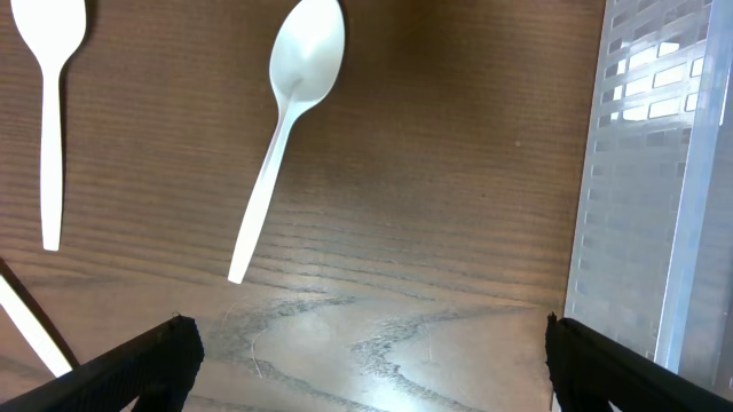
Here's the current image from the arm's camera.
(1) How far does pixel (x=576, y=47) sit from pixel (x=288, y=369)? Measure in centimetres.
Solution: Measured in 3D, the distance from pixel (x=288, y=369) to pixel (x=576, y=47) is 25.9cm.
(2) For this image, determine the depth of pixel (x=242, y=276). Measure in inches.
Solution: The camera sees pixel (x=242, y=276) at a depth of 8.7in.
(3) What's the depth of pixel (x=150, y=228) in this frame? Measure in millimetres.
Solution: Pixel (x=150, y=228) lies at roughly 215mm from the camera.
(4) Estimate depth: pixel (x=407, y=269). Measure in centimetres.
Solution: From the viewpoint of this photo, pixel (x=407, y=269) is 22.4cm away.
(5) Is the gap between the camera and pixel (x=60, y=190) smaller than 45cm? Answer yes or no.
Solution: Yes.
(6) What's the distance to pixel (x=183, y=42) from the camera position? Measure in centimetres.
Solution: From where the picture was taken, pixel (x=183, y=42) is about 20.6cm away.
